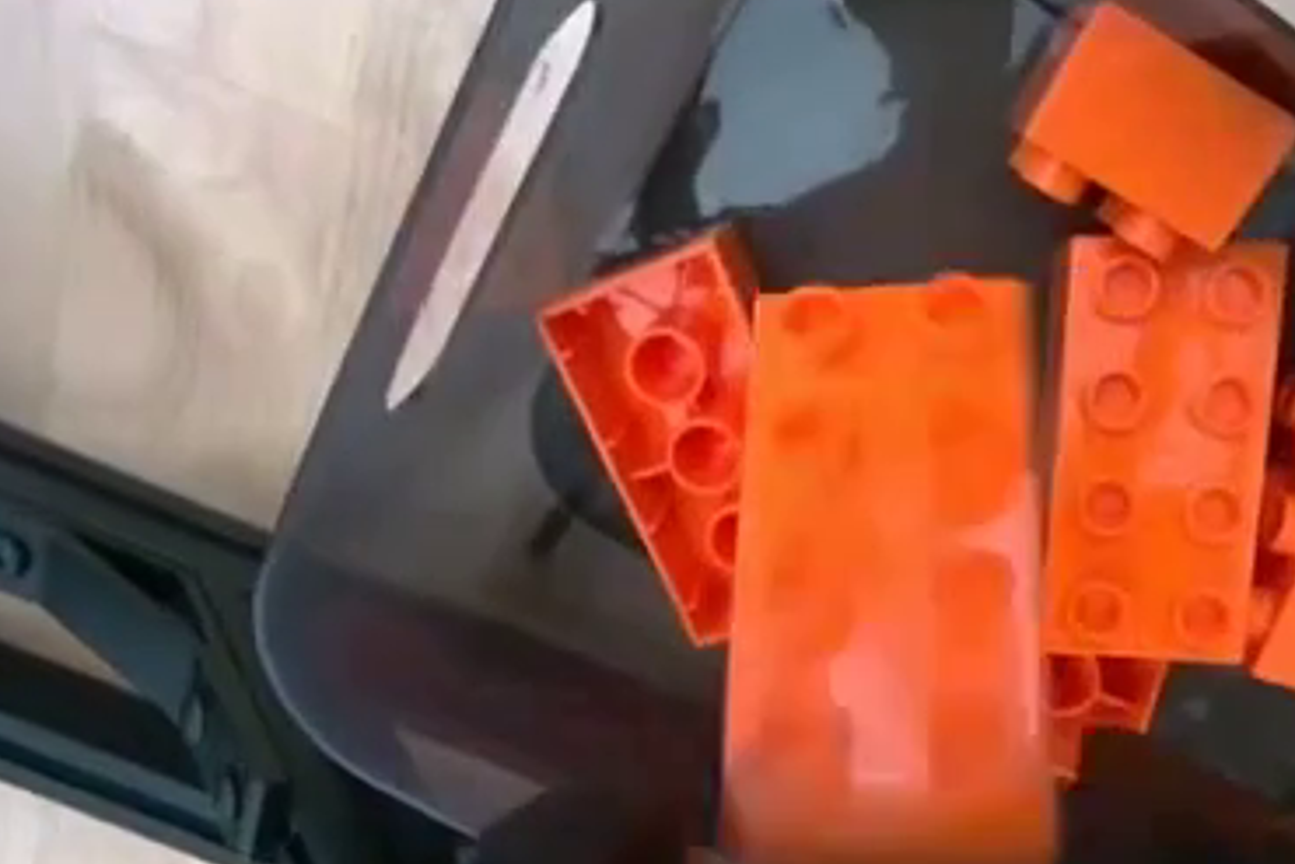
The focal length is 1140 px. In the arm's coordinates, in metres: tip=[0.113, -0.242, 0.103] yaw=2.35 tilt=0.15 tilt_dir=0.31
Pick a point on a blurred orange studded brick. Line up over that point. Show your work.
Blurred orange studded brick: at (890, 582)
Where the gripper would land: (873, 788)
Offset right in the image: about 0.001 m
Offset up in the image: about 0.020 m
Image right, in the arm's axes = (cos(yaw), sin(yaw)) = (cos(2.35), sin(2.35)) = (-0.703, 0.711)
Image up, in the arm's axes = (-sin(yaw), cos(yaw)) = (-0.711, -0.703)
Move = offset right * image right + offset up * image up = 0.001 * (-0.703, 0.711) + 0.020 * (-0.711, -0.703) = (-0.015, -0.013) m
New position = tip + move = (0.113, -0.242) + (-0.015, -0.013) = (0.098, -0.255) m
Distance to move = sqrt((-0.015)^2 + (-0.013)^2) = 0.01985 m
Already lined up (within 0.02 m)? 0.01985 < 0.02, so yes
